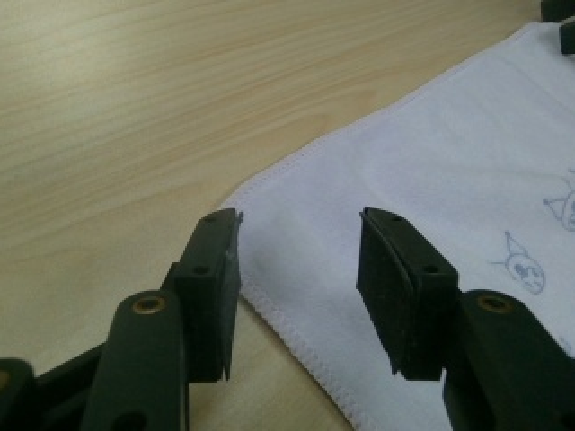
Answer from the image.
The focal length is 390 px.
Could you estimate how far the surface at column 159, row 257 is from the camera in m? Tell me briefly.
The camera is 0.136 metres from the surface at column 159, row 257.
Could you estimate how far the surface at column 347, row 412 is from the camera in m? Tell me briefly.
The camera is 0.127 metres from the surface at column 347, row 412.
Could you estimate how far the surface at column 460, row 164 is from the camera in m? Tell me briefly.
The camera is 0.204 metres from the surface at column 460, row 164.
